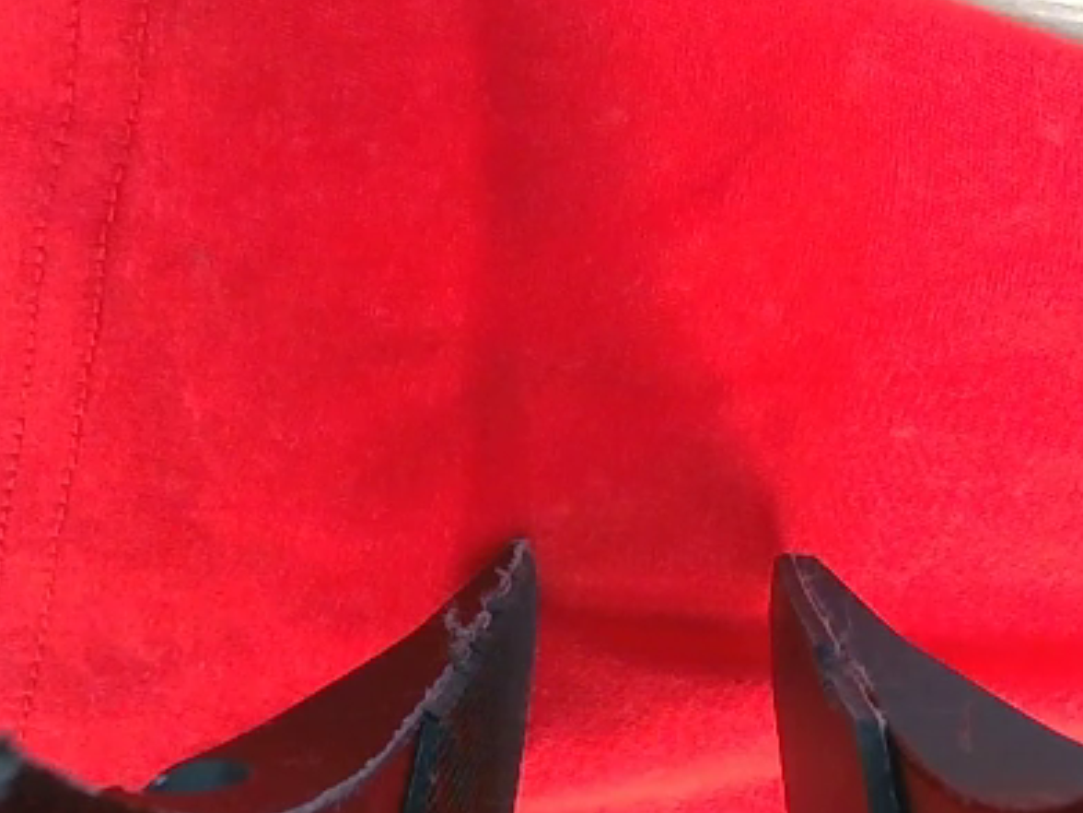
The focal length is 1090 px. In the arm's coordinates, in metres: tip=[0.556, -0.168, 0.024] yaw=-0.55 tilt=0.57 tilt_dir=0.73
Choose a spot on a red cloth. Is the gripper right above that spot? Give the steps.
Red cloth: pixel (377, 194)
Spot straight below the gripper: (654, 566)
Offset right in the picture ~ -0.034 m
Offset up in the picture ~ 0.051 m
Picture right, in the arm's axes = (cos(yaw), sin(yaw)) = (cos(-0.55), sin(-0.55)) = (0.853, -0.523)
Picture up, in the arm's axes = (-sin(yaw), cos(yaw)) = (0.523, 0.853)
Move = offset right * picture right + offset up * picture up = -0.034 * (0.853, -0.523) + 0.051 * (0.523, 0.853) = (-0.002, 0.061) m
Goal = tip + move = (0.556, -0.168) + (-0.002, 0.061) = (0.554, -0.107) m
Length of the move = sqrt((-0.002)**2 + 0.061**2) = 0.061 m
Lined up (within 0.02 m)? 0.061 >= 0.02, so no
